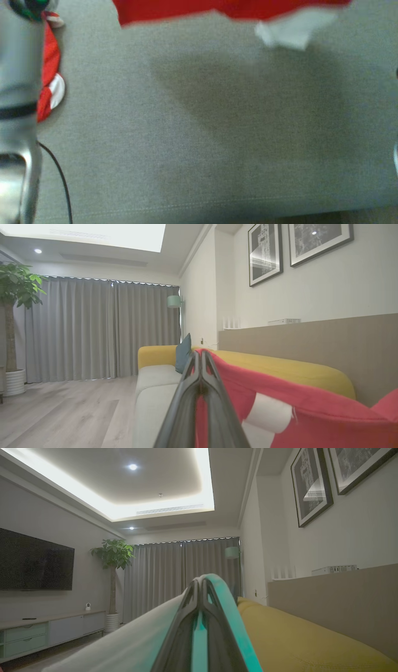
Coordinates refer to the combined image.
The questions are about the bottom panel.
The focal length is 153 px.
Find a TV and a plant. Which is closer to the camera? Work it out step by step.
TV: at (34, 563), depth ~ 200.2 cm
Plant: at (113, 554), depth ~ 329.6 cm
Compare the depths: 200.2 < 329.6
Closer: TV
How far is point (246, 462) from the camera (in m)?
1.928
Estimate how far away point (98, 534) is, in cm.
324.5
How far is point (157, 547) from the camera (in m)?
4.078
